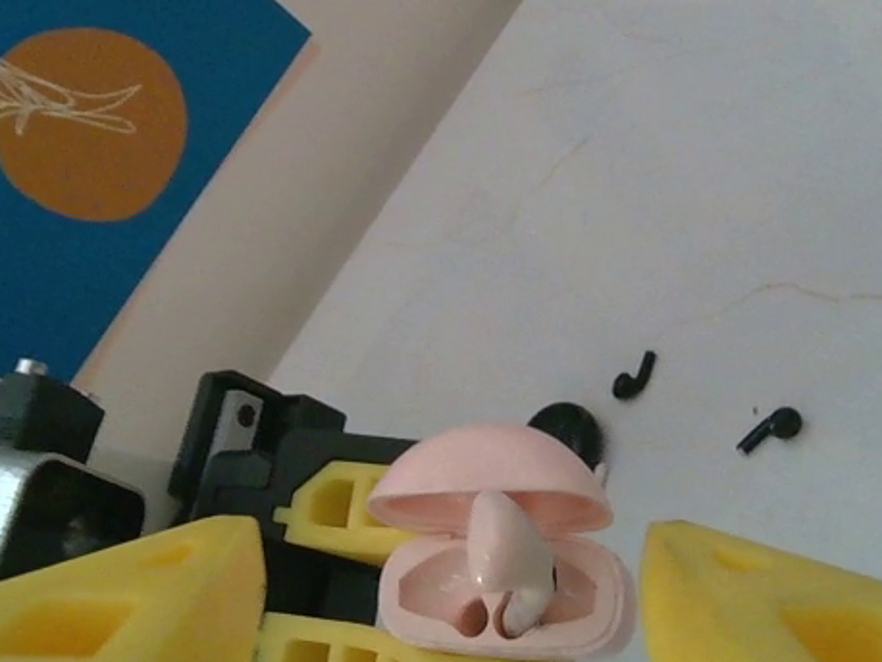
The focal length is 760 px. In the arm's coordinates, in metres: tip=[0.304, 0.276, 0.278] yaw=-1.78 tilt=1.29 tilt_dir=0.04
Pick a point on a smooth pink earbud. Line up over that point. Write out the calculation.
Smooth pink earbud: pixel (511, 560)
Where the gripper would land: (619, 634)
Error right in the picture ~ -0.009 m
Error up in the picture ~ 0.009 m
Picture right, in the arm's axes = (cos(yaw), sin(yaw)) = (cos(-1.78), sin(-1.78)) = (-0.208, -0.978)
Picture up, in the arm's axes = (-sin(yaw), cos(yaw)) = (0.978, -0.208)
Move = error right * picture right + error up * picture up = -0.009 * (-0.208, -0.978) + 0.009 * (0.978, -0.208) = (0.011, 0.007) m
Goal = tip + move = (0.304, 0.276) + (0.011, 0.007) = (0.315, 0.283) m
Length of the move = sqrt(0.011**2 + 0.007**2) = 0.013 m
Lined up before the move (within 0.02 m)? 0.013 < 0.02, so yes
